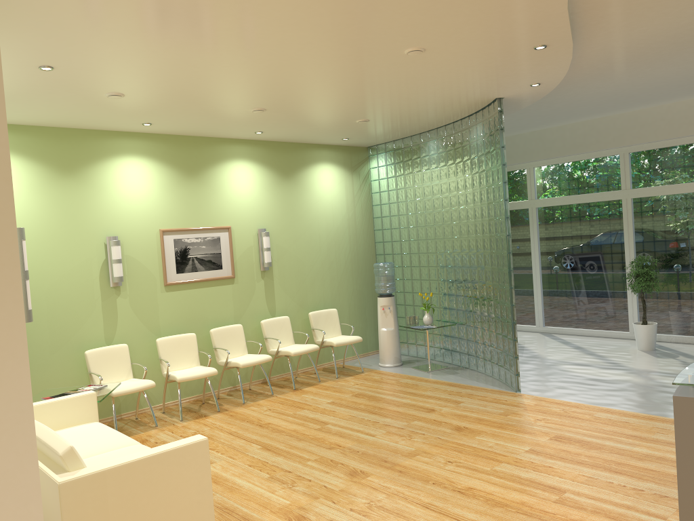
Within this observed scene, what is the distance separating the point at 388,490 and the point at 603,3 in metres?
3.96

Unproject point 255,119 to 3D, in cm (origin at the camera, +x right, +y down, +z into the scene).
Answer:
(-106, -163, 694)

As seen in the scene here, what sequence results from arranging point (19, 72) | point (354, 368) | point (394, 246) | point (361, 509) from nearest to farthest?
point (361, 509)
point (19, 72)
point (354, 368)
point (394, 246)

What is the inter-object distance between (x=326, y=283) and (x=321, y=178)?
5.19 ft

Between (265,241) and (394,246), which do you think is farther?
(394,246)

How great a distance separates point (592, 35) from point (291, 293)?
5.13 m

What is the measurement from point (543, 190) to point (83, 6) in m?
8.49

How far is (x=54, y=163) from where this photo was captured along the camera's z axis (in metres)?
6.58

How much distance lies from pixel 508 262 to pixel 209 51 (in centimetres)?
404

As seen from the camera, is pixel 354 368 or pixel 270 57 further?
pixel 354 368

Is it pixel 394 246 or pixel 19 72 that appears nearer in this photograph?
pixel 19 72

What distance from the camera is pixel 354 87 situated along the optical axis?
19.1 ft

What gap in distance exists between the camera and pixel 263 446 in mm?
5666

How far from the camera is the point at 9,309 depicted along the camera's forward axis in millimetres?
2610

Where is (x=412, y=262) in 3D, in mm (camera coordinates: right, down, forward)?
(996, 26, 9157)

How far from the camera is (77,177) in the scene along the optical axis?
6.74 meters

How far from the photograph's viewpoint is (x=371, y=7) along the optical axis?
383 centimetres

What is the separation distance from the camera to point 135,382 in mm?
6578

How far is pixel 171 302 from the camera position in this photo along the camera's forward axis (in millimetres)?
7447

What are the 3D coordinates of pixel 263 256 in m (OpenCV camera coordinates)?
(-1.14, -0.06, 8.24)

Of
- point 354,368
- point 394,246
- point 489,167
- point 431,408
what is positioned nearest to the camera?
point 431,408

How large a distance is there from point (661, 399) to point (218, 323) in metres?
5.25

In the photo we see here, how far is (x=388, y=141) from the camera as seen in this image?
931 centimetres
